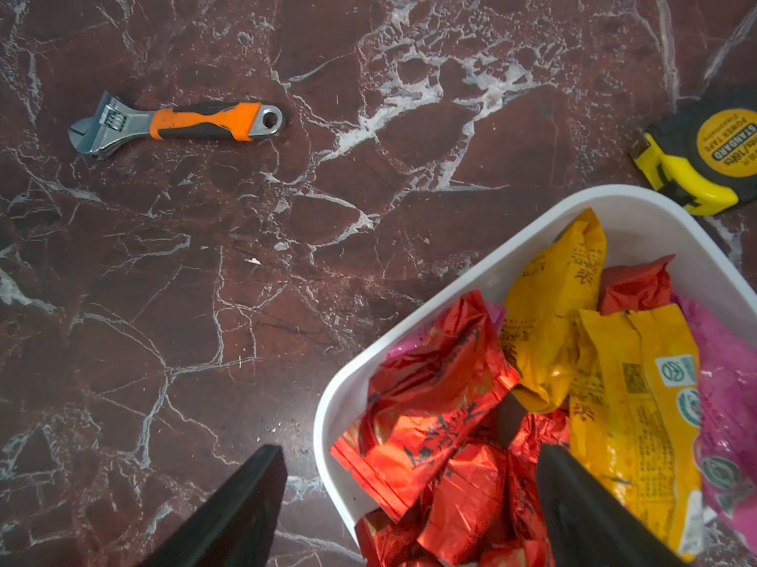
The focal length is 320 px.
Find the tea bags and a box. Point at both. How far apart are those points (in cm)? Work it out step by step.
Tea bags: pixel (454, 407), depth ~ 17.4 cm
Box: pixel (615, 194), depth ~ 17.3 cm
Difference in the image plane ~ 13.9 cm
Depth difference = 17.4 - 17.3 = 0.1 cm
Straight-line distance = sqrt(difference in the image plane**2 + depth difference**2) = sqrt(13.9**2 + 0.1**2) = 13.9 cm
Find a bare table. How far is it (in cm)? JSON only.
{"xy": [208, 293], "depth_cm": 27.3}
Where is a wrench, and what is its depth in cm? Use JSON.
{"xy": [177, 122], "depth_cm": 26.9}
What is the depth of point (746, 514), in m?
0.124
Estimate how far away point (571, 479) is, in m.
0.077
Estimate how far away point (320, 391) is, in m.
0.256
